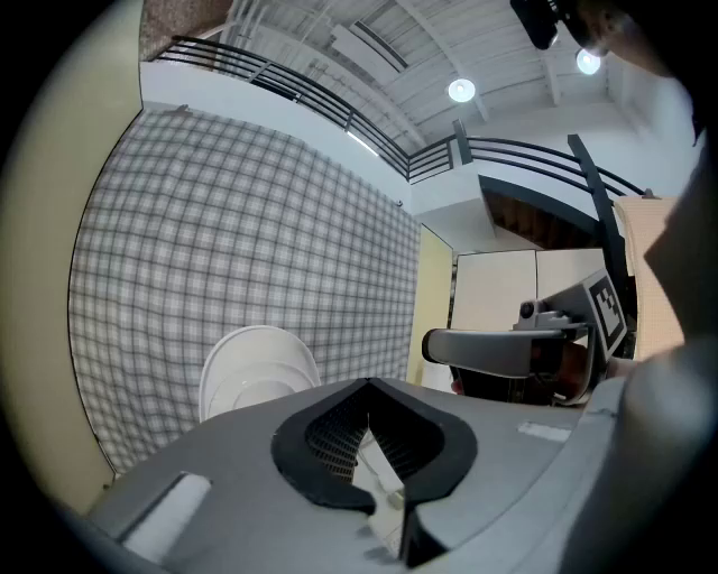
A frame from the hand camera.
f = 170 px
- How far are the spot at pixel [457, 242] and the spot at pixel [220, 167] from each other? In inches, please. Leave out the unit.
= 126.8
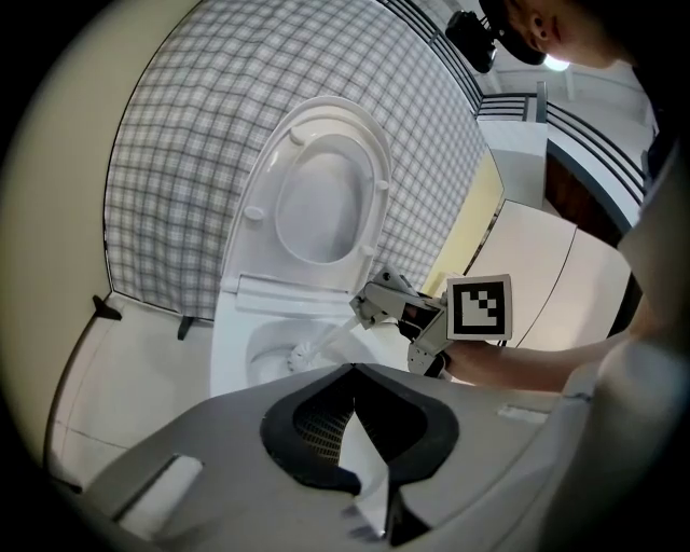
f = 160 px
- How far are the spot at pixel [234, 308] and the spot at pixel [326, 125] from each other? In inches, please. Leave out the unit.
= 17.4
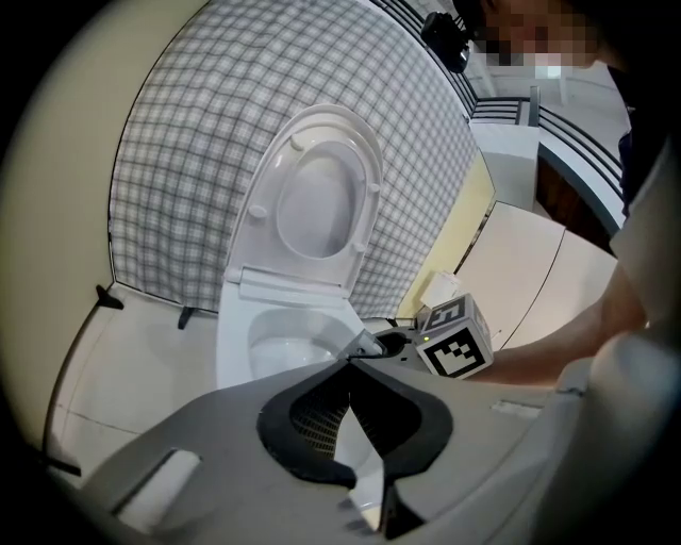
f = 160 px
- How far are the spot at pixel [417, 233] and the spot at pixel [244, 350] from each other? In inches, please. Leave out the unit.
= 43.6
